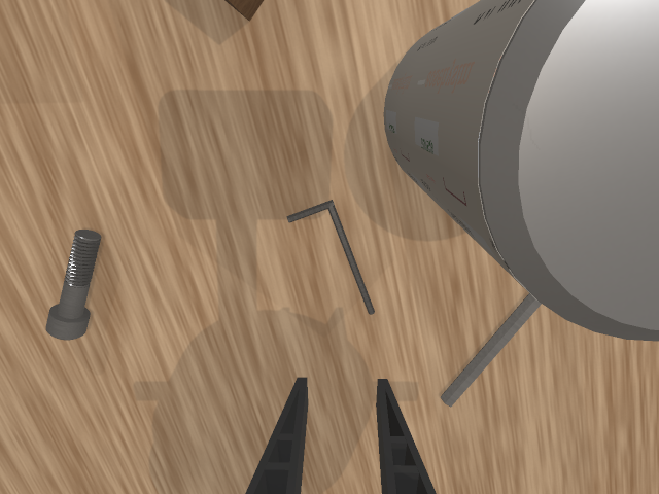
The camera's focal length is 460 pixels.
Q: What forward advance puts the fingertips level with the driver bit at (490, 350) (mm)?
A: Still 64 mm.
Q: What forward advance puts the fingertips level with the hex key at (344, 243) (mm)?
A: Still 74 mm.
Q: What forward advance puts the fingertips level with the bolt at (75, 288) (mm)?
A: Still 57 mm.
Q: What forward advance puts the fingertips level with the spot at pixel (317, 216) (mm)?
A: Still 79 mm.
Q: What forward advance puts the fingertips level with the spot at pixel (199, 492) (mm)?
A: Still 48 mm.
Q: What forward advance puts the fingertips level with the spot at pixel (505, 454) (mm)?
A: Still 59 mm.
